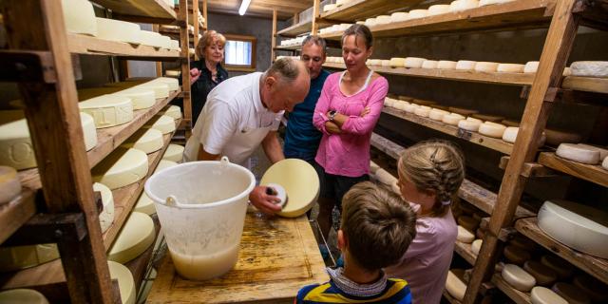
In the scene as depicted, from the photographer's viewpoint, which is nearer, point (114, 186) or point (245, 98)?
point (114, 186)

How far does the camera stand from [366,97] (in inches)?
82.1

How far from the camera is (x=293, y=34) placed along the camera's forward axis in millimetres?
7641

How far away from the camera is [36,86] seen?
53 cm

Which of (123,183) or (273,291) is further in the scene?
(123,183)

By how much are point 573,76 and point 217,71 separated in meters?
3.35

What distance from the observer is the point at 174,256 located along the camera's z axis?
94cm

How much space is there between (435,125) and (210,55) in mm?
2690

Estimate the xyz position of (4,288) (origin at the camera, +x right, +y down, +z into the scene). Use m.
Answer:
(-0.80, 0.36, 0.77)

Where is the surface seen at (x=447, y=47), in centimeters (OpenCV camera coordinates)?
(126, -92, 254)

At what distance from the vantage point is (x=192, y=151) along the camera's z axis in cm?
194

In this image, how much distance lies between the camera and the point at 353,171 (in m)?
2.18

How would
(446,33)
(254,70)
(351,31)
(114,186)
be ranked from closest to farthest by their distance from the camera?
(114,186) < (351,31) < (446,33) < (254,70)

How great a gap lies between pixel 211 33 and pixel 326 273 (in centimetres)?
326

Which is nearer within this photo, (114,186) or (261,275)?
(261,275)

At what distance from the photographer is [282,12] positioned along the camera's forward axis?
24.9ft

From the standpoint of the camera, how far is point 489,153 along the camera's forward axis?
7.08ft

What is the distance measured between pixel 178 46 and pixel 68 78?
2568 mm

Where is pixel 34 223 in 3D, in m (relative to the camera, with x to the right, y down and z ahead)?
(-0.56, 0.15, 0.60)

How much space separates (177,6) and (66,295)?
13.5 feet

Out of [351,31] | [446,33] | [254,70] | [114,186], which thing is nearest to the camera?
[114,186]

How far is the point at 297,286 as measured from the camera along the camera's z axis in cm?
96

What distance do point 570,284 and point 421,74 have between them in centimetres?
150
